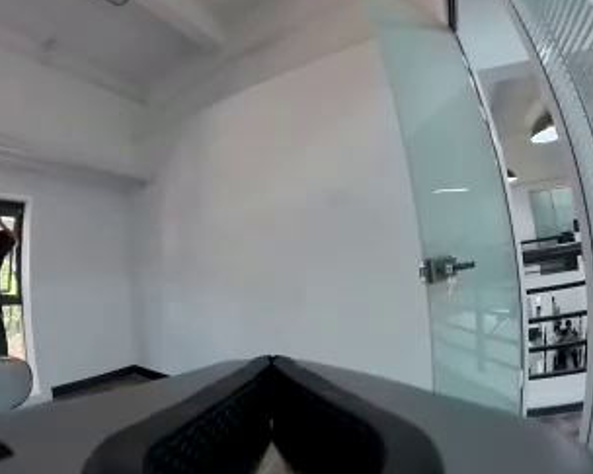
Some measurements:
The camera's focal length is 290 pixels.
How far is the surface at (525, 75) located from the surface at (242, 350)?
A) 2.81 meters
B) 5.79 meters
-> A) 2.81 meters
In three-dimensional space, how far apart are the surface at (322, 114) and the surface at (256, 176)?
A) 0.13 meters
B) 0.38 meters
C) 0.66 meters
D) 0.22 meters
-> C) 0.66 meters
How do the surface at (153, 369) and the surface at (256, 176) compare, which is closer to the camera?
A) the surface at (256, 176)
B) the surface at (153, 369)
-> A) the surface at (256, 176)
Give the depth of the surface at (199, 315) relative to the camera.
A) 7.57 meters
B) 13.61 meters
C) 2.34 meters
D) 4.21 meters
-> C) 2.34 meters
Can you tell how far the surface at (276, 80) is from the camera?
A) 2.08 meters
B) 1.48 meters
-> A) 2.08 meters
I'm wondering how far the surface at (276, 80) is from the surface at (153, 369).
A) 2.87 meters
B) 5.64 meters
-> A) 2.87 meters
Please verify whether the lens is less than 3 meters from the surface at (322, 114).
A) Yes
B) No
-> A) Yes
